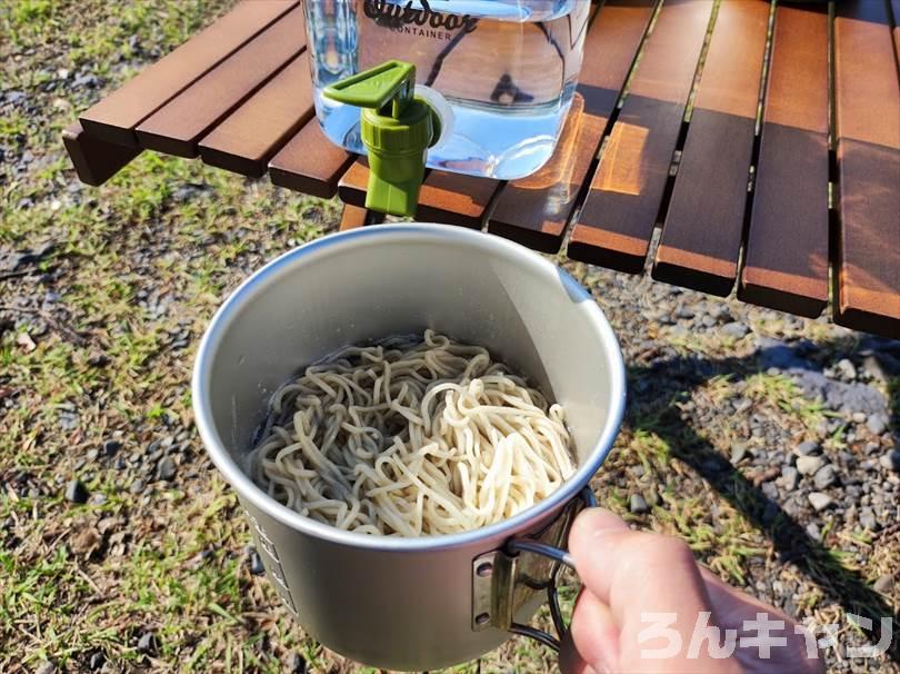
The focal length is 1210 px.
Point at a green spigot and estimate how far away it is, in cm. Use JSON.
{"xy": [391, 132], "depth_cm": 43.4}
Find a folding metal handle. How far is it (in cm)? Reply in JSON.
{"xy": [526, 577], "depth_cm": 40.4}
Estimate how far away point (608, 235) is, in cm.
48.1
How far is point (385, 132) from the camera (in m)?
0.43
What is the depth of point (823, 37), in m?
0.62
